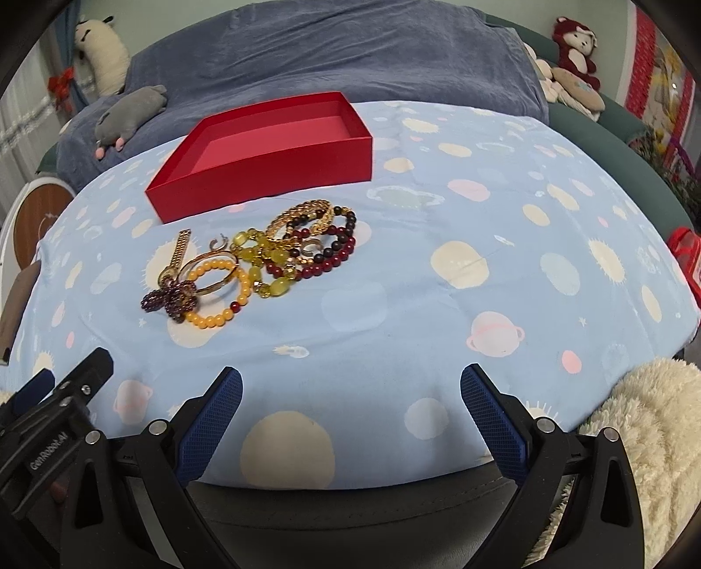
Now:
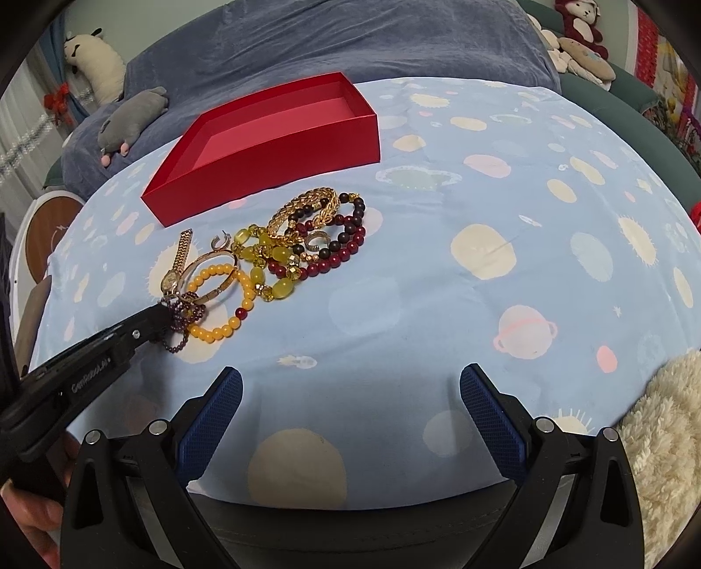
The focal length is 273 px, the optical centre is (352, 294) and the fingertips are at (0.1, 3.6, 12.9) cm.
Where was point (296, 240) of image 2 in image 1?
[294, 245]
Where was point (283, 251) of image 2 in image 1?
[281, 254]
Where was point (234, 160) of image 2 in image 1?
[234, 167]
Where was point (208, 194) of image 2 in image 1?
[208, 197]
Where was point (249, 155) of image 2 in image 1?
[250, 164]
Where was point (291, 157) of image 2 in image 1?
[291, 170]
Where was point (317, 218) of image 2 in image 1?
[314, 227]
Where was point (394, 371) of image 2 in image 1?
[378, 363]
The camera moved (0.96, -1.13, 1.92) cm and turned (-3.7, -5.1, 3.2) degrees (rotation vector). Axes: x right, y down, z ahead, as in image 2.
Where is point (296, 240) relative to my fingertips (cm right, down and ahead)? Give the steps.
In image 1: (294, 245)
Lens distortion: small
Without the rotation = (294, 245) rotated by (3.7, 5.1, -3.2) degrees = (315, 230)
Parallax in x = 315 - 296 = 19 px
Pixels from centre = 315 - 352 = -37 px
Depth = (focal length * move right - pixels from centre * move ahead) / parallax = (273 * 0.96 - (-37) * 1.92) / 19 = (262.08 - (-71.04)) / 19 = 333.12 / 19 = 17.5 cm
Right of the camera = (x - centre x) * depth / focal length = (296 - 352) * 17.5 / 273 = -3.6 cm
Down from the camera = (y - centre y) * depth / focal length = (240 - 294) * 17.5 / 273 = -3.5 cm
From the fingertips = (right, down, depth) - fingertips = (-3.6, -3.5, 17.5) - (0.1, 3.6, 12.9) = (-3.7, -7.1, 4.6) cm
Would the fingertips close on that exact spot? no
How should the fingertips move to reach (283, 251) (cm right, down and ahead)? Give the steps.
In image 1: (281, 254)
Lens distortion: small
Without the rotation = (281, 254) rotated by (3.7, 5.1, -3.2) degrees = (303, 240)
Parallax in x = 303 - 283 = 20 px
Pixels from centre = 303 - 352 = -49 px
Depth = (focal length * move right - pixels from centre * move ahead) / parallax = (273 * 0.96 - (-49) * 1.92) / 20 = (262.08 - (-94.08)) / 20 = 356.16 / 20 = 17.8 cm
Right of the camera = (x - centre x) * depth / focal length = (283 - 352) * 17.8 / 273 = -4.5 cm
Down from the camera = (y - centre y) * depth / focal length = (251 - 294) * 17.8 / 273 = -2.8 cm
From the fingertips = (right, down, depth) - fingertips = (-4.5, -2.8, 17.8) - (0.1, 3.6, 12.9) = (-4.6, -6.4, 4.9) cm
Would the fingertips close on that exact spot? no
